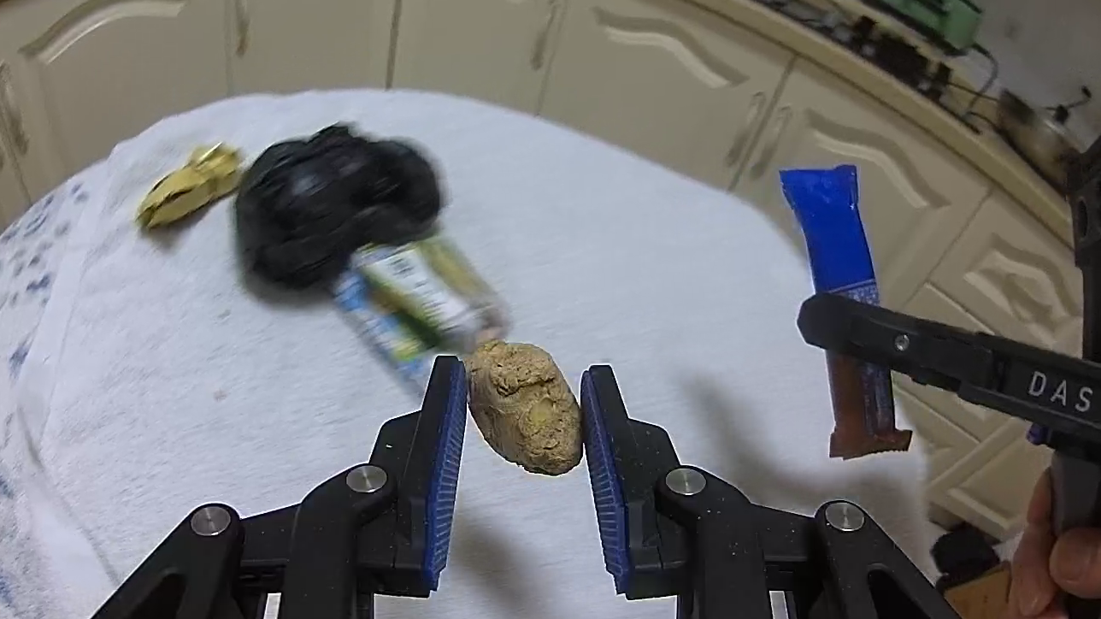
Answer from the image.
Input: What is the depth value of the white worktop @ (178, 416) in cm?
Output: 20.8
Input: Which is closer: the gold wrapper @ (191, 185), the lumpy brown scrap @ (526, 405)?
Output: lumpy brown scrap
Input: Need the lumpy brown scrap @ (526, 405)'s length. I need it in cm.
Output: 3.5
